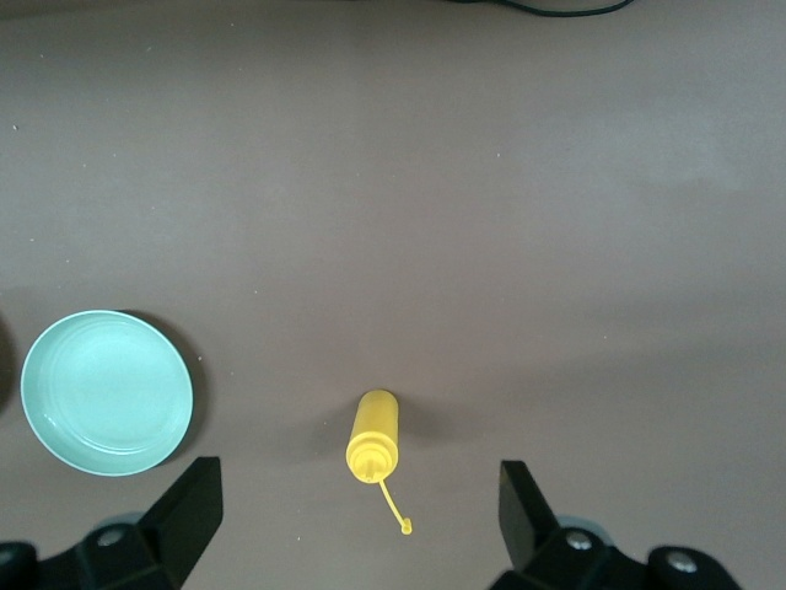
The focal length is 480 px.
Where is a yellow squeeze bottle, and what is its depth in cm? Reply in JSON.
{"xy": [375, 433], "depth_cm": 43.6}
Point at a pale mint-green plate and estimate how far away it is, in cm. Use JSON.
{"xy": [106, 391], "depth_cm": 56.6}
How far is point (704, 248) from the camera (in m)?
0.545
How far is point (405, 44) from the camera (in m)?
0.519
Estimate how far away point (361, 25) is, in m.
0.517
